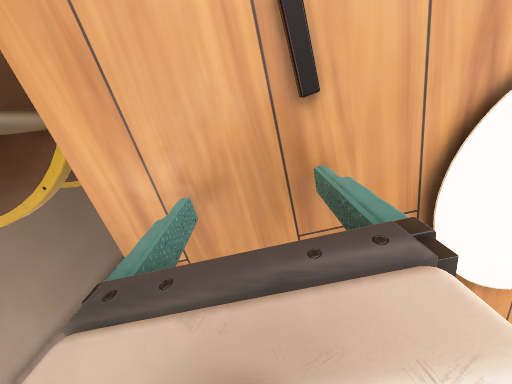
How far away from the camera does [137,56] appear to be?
166 mm

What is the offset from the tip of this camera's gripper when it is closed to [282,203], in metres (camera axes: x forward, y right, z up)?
(0.031, 0.030, -0.010)

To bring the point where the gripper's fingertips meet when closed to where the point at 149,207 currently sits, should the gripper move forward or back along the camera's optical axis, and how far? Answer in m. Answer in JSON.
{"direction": "forward", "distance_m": 0.030}

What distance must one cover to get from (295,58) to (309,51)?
0.01 meters

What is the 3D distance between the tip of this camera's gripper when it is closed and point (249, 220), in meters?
0.05

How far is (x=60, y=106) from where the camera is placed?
0.18 metres

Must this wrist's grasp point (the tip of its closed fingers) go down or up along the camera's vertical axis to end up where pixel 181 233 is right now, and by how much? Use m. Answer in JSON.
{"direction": "down", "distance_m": 0.028}

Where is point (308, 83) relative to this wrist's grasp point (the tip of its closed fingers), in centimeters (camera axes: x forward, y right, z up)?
(-2.1, 4.4, 8.8)

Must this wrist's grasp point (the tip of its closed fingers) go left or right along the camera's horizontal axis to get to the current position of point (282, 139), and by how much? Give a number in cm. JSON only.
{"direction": "right", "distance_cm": 2.7}

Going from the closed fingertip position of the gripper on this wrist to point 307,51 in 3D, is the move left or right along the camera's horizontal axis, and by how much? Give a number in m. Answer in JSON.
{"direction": "right", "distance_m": 0.041}

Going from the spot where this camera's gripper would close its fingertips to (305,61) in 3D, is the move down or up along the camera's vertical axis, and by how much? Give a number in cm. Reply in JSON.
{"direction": "up", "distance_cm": 10.2}

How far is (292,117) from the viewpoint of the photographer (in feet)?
0.61

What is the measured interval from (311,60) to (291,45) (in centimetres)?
1.9

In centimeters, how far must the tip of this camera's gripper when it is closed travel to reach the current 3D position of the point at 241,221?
5.0

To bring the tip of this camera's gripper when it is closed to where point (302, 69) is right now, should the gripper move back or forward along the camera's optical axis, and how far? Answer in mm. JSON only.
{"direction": "back", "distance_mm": 24}

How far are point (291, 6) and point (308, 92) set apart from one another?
0.188ft

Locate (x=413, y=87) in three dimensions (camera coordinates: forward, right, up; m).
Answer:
(0.177, 0.134, 0.089)

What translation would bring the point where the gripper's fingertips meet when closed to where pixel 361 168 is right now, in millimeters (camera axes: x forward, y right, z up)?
(18, 106, 25)

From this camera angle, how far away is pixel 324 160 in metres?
0.20

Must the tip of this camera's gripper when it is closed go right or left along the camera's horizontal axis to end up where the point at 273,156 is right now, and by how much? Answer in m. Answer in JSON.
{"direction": "right", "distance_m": 0.019}
